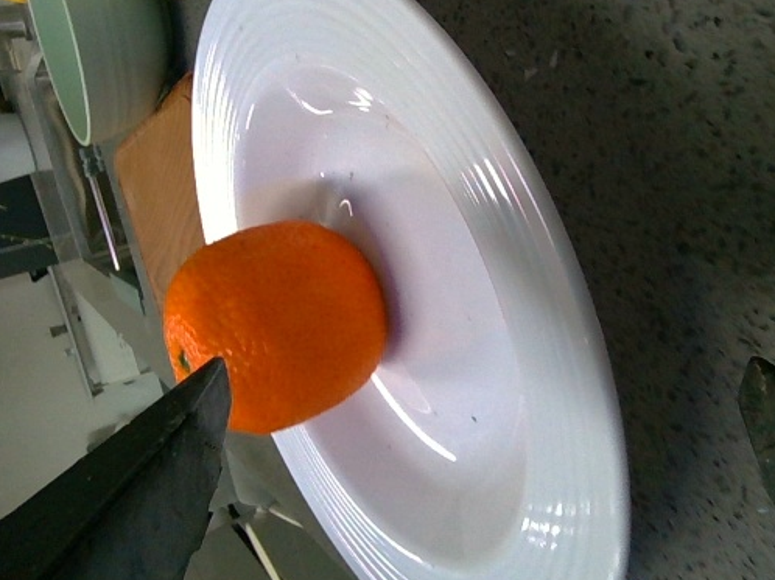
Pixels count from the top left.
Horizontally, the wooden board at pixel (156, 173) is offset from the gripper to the left.
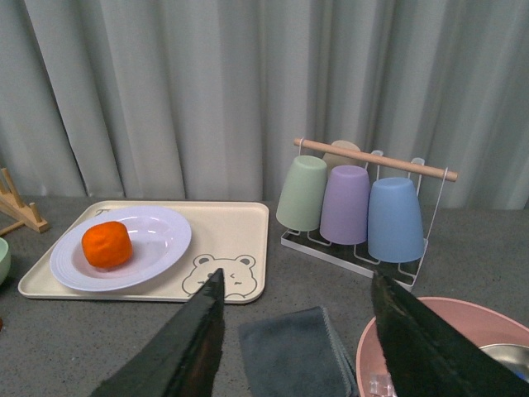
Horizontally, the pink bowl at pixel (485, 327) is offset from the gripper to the right.
